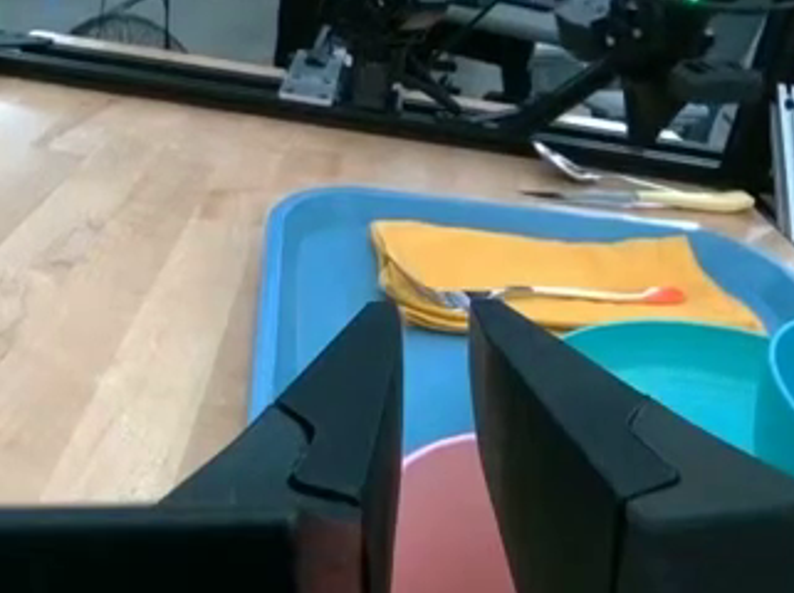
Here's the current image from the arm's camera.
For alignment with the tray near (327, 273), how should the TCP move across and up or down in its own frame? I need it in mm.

27 to the left / 160 down

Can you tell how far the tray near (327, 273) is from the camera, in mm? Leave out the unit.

488

